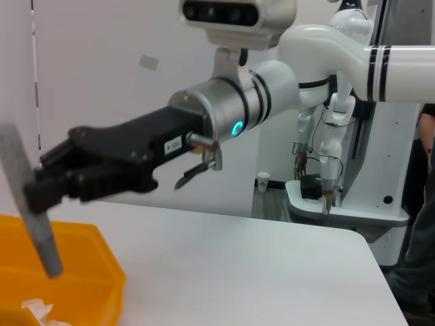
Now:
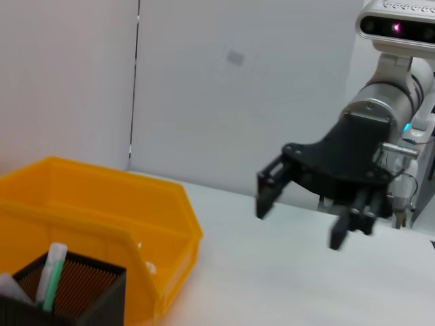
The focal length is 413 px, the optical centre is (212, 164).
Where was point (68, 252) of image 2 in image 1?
out of view
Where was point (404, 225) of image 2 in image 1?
[333, 204]
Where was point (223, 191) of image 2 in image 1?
[151, 207]
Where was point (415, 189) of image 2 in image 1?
[341, 170]
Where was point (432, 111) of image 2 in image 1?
[351, 94]
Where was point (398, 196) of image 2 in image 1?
[326, 178]
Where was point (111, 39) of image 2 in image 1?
[0, 51]
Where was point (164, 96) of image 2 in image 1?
[74, 109]
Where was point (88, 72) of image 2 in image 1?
out of view
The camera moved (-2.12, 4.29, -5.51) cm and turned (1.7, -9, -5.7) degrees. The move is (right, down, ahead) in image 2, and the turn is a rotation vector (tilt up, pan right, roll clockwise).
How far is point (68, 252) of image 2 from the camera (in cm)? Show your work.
Match in image 1: out of view, so can't triangulate
Depth: about 35.4 cm
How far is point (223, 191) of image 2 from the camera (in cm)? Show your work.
Match in image 1: (151, 207)
Lens distortion: small
With the camera's turn undone = (151, 207) rotated by (-1.7, 9, 5.7) degrees = (212, 216)
Shift in y = 216 - 191 = 25 px
Pixels from centre = 216 - 164 = 52 px
Depth = (focal length * move down - pixels from centre * move ahead) / shift = (413 * 4.29 - 52 * (-5.51)) / 25 = (1771.77 - (-286.52)) / 25 = 2058.29 / 25 = 82.3 cm
